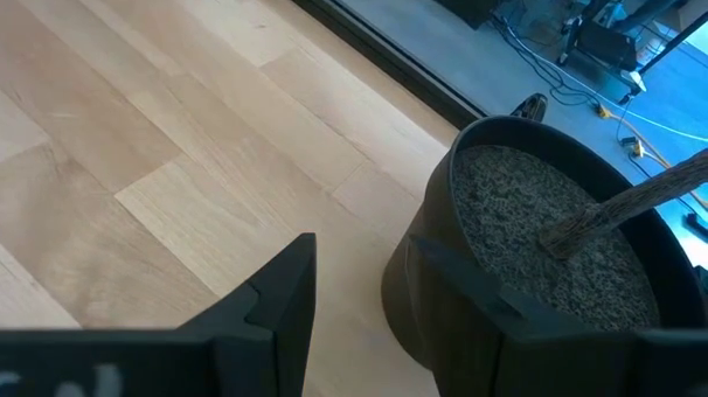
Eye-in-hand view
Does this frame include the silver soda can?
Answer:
Nope.
Where in the image do you see a plant pot, and how far from the camera (in metres)?
Answer:
(545, 245), 0.166 m
